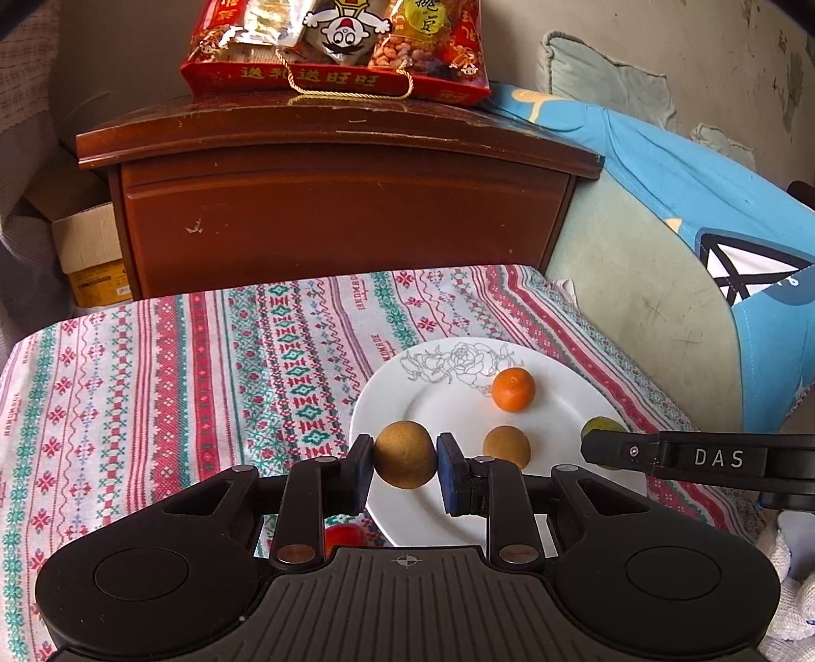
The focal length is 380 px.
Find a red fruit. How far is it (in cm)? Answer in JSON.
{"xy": [341, 534], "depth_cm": 16.9}
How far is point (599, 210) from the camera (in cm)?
36.0
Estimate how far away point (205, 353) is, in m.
0.26
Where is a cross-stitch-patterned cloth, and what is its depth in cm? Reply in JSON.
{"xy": [126, 405], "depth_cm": 20.8}
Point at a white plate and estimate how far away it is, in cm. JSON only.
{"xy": [437, 385], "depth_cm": 26.9}
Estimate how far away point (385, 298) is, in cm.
34.0
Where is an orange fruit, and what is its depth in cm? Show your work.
Pixel: (513, 385)
Endpoints: (497, 405), (529, 373)
Span in pixels = sqrt((529 - 497)^2 + (405 - 373)^2) = 45 px
Actual span: about 3.1 cm
Depth = focal length * actual span / span in pixels = 380 * 3.1 / 45 = 26.2 cm
